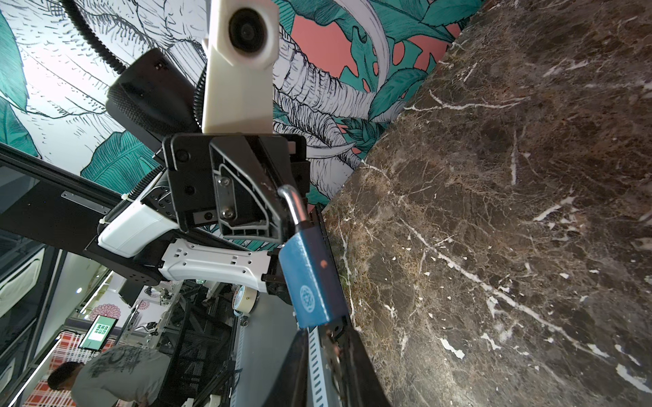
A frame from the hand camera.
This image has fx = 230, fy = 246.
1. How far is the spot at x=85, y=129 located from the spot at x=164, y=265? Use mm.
Approximately 421 mm
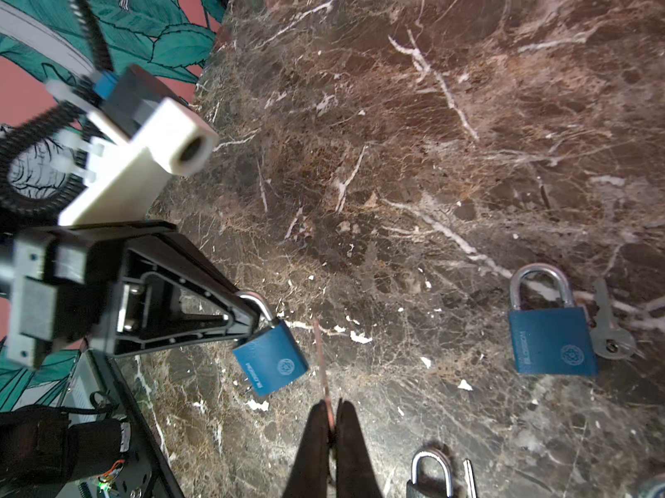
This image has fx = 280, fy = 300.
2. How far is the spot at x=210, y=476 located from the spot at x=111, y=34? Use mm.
Approximately 701 mm
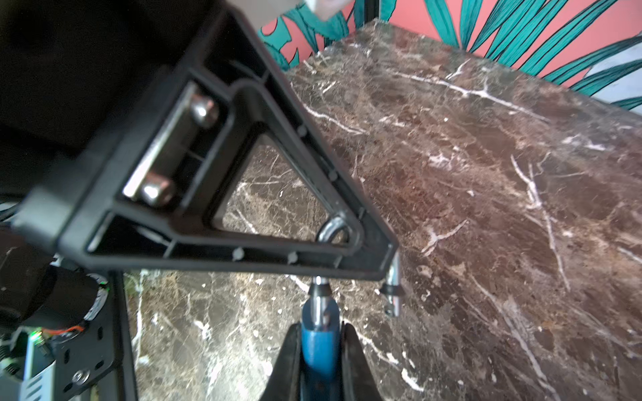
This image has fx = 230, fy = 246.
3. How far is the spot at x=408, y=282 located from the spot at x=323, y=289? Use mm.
Approximately 211 mm
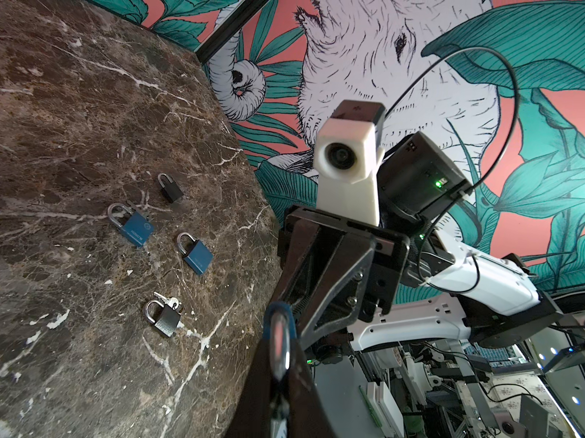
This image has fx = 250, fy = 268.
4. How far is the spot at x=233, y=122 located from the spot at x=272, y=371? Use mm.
Approximately 815 mm
